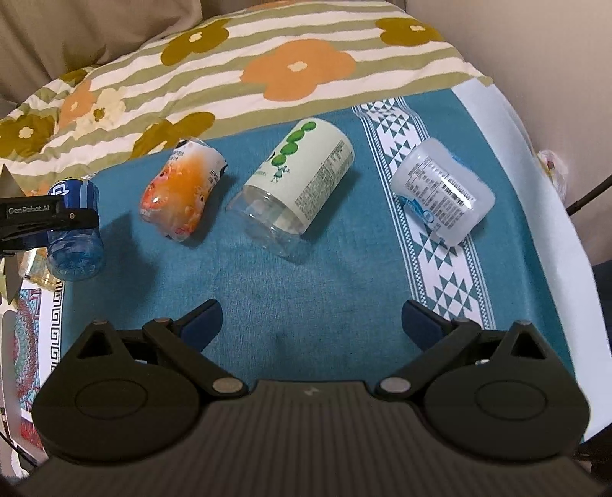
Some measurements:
Judge whether the teal cloth located at 306,287 lies more than 20 in away from the camera. nope
How far off is the blue label located at 419,209 from whoever took this picture? Answer in a sentence. It's 8.4 in away.
What's the range from the camera to the spot at 88,298? Tell me briefly. Maybe 9.7 in.
